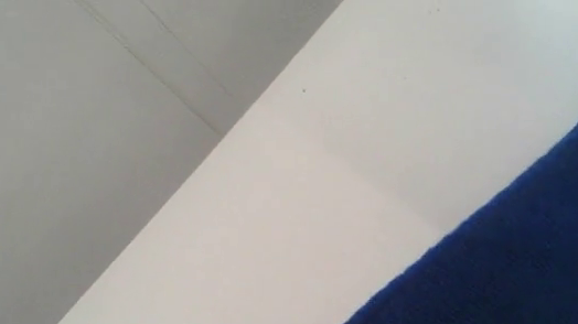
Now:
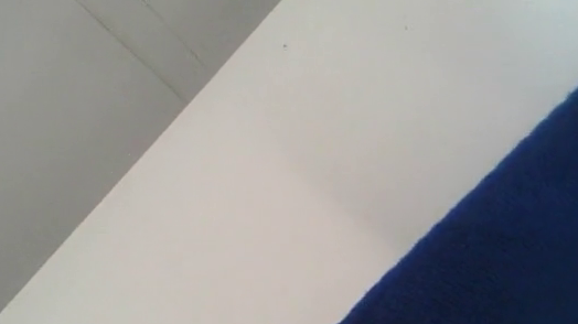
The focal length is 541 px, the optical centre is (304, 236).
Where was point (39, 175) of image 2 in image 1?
[82, 198]
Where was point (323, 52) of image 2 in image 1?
[337, 98]
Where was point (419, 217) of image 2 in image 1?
[416, 240]
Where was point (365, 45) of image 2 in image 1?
[373, 94]
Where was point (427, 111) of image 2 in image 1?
[423, 151]
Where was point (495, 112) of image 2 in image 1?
[479, 154]
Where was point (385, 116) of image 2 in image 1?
[389, 154]
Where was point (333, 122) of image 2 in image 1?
[345, 159]
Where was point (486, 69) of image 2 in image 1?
[473, 117]
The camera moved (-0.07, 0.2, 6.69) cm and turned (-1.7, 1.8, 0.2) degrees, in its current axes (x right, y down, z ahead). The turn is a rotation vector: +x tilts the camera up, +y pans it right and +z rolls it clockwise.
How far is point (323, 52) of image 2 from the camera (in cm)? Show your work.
Match in image 1: (337, 98)
Lens distortion: small
Without the rotation = (337, 98) rotated by (1.7, -1.8, -0.2) degrees = (320, 81)
Shift in y = 81 - 52 = 29 px
Pixels from centre = 81 - 236 = -155 px
Depth = (focal length · move down - pixels from centre · move ahead) / shift = (541 · 0.2 - (-155) · 6.69) / 29 = (108.2 - (-1036.95)) / 29 = 1145.15 / 29 = 39.5 cm
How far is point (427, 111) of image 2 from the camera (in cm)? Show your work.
Match in image 1: (423, 151)
Lens distortion: small
Without the rotation = (423, 151) rotated by (1.7, -1.8, -0.2) degrees = (406, 135)
Shift in y = 135 - 111 = 24 px
Pixels from centre = 135 - 236 = -101 px
Depth = (focal length · move down - pixels from centre · move ahead) / shift = (541 · 0.2 - (-101) · 6.69) / 24 = (108.2 - (-675.69)) / 24 = 783.89 / 24 = 32.7 cm
